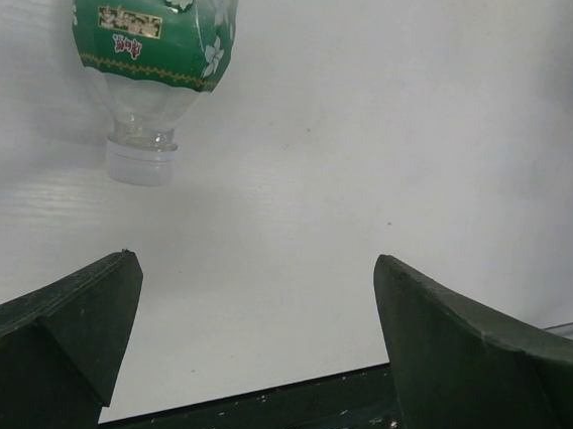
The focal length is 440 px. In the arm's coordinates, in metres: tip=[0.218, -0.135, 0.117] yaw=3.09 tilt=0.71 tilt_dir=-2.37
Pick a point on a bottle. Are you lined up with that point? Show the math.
Bottle: at (154, 12)
Going straight down, the gripper lands at: (158, 175)
Gap right in the image ≈ -0.013 m
Gap up in the image ≈ 0.079 m
Image right, in the arm's axes = (cos(yaw), sin(yaw)) = (cos(3.09), sin(3.09)) = (-0.999, 0.052)
Image up, in the arm's axes = (-sin(yaw), cos(yaw)) = (-0.052, -0.999)
Move = gap right * image right + gap up * image up = -0.013 * (-0.999, 0.052) + 0.079 * (-0.052, -0.999) = (0.009, -0.080) m
Goal = tip + move = (0.218, -0.135) + (0.009, -0.080) = (0.227, -0.215) m
Length of the move = sqrt(0.009^2 + (-0.080)^2) = 0.081 m
Lined up (within 0.02 m)? 0.081 >= 0.02, so no
